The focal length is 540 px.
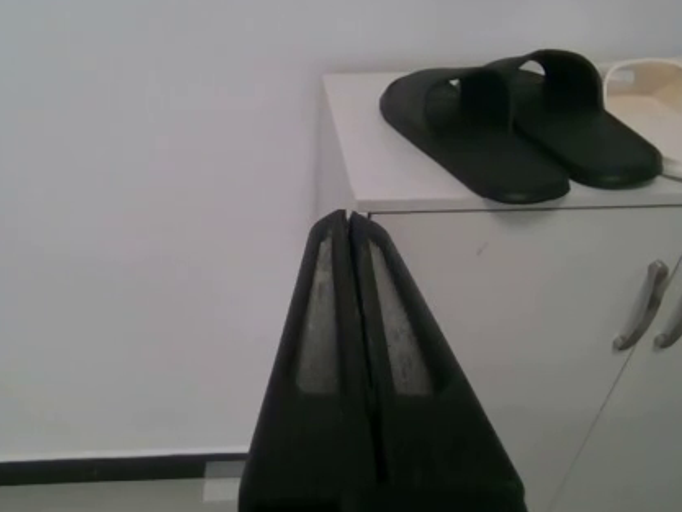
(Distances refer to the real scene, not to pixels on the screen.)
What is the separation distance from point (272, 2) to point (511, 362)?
34.9 centimetres

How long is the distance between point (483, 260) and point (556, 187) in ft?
0.19

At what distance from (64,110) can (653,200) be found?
47.4 cm

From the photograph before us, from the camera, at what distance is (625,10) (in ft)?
1.66

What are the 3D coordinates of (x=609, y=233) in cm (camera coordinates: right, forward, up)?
(16.1, 33.2, 1.4)

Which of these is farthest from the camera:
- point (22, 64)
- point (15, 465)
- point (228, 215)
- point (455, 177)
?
point (15, 465)

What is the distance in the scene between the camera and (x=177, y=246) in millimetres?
572

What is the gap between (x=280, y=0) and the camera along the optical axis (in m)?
0.45

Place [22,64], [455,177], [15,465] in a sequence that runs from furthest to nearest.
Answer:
[15,465], [22,64], [455,177]

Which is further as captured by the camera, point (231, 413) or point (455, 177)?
point (231, 413)

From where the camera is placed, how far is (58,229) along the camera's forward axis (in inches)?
21.27

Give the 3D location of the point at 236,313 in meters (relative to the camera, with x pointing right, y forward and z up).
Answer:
(-0.127, 0.634, -0.068)

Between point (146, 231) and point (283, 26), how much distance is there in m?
0.25

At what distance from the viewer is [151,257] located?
57.6cm

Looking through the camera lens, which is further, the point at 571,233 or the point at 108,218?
the point at 108,218

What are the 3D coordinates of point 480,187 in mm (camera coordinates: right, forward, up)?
(75, 298, 38)

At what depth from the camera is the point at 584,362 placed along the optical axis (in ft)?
1.32

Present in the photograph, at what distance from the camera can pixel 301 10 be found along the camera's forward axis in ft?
1.51

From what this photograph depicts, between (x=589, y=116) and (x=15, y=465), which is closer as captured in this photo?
(x=589, y=116)

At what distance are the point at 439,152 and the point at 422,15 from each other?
21.4cm

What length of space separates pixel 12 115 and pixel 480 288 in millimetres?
436

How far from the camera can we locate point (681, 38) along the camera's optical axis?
529 mm

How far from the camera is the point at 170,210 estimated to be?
54.7 cm
